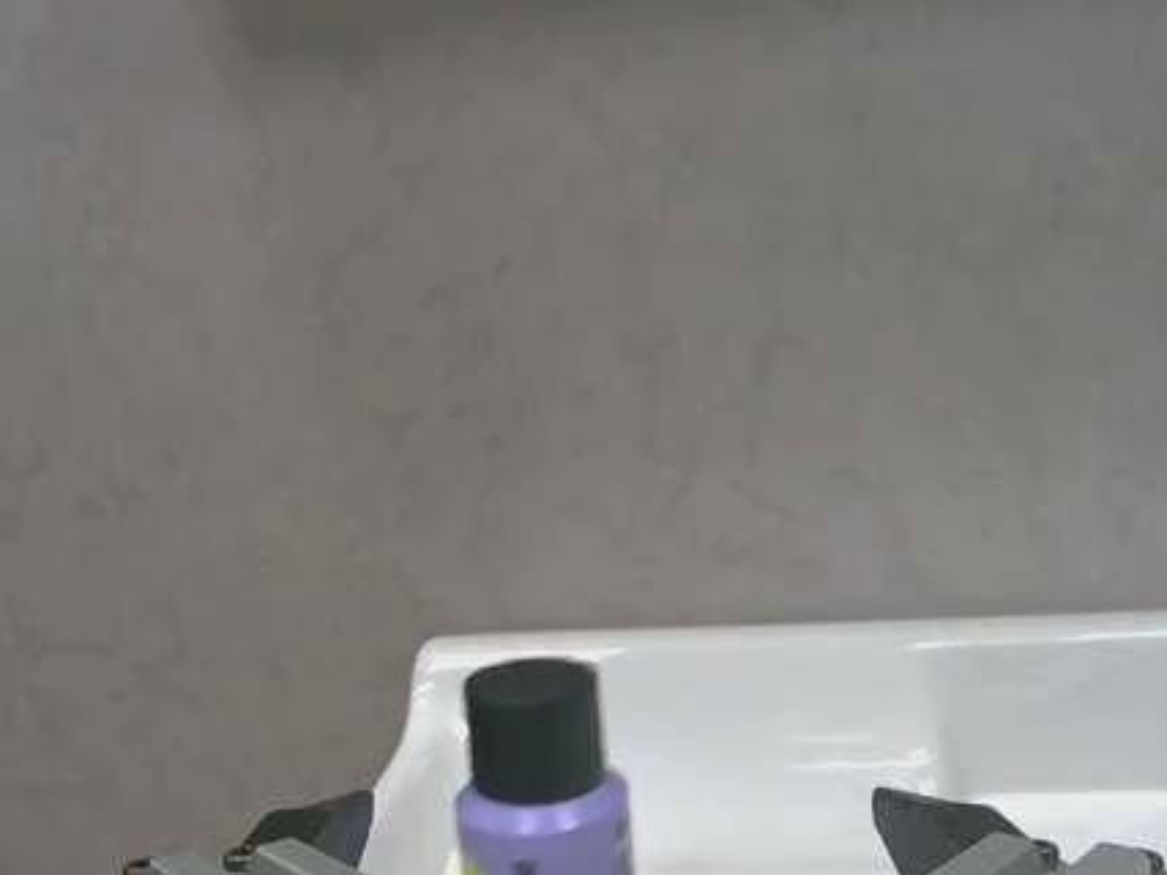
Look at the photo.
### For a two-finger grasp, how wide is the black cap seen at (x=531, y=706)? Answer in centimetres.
Approx. 3.1 centimetres

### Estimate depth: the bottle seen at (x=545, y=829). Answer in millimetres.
Approx. 255 millimetres

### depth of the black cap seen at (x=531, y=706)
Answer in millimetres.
Approx. 257 millimetres

